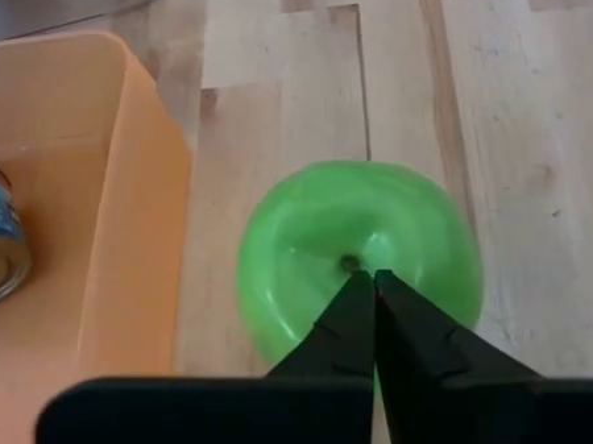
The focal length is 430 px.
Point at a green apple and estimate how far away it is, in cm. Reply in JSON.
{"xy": [355, 215], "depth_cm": 12.1}
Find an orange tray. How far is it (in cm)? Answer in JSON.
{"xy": [48, 98], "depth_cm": 19.4}
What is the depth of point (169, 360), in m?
0.181
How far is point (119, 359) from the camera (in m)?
0.142
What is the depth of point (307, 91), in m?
0.220
